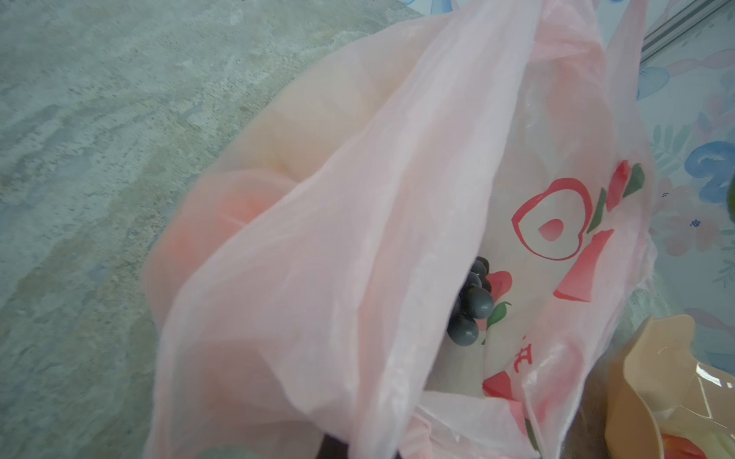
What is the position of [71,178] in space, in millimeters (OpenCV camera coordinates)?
(-149, -27, 132)

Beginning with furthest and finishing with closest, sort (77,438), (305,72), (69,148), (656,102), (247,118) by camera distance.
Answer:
(656,102)
(305,72)
(247,118)
(69,148)
(77,438)

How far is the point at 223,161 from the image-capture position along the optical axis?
0.170m

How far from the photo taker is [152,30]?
0.587 feet

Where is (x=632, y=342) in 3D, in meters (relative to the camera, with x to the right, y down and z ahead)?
(0.254, 0.095, 0.241)

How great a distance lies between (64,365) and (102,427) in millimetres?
30

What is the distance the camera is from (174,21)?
0.189 meters

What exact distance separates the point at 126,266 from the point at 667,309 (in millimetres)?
697

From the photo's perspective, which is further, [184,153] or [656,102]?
[656,102]

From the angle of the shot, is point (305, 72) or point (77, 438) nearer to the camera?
point (77, 438)

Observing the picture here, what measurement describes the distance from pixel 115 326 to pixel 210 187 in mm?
80

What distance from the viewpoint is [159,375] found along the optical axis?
11.9 cm

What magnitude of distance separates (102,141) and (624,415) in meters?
0.409

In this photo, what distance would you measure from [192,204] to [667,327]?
436 mm

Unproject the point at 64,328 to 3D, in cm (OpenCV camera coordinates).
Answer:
(-13.1, 3.9, 11.3)

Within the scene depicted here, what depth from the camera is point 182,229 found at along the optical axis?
14.5cm

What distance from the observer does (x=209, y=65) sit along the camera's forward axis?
0.623ft

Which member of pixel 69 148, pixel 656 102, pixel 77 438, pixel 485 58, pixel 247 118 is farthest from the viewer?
pixel 656 102

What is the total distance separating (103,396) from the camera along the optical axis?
112mm

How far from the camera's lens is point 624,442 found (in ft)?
0.676

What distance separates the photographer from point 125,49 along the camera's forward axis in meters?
0.166

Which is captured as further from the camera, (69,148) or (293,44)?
(293,44)

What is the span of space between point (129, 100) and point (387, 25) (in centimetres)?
29.8
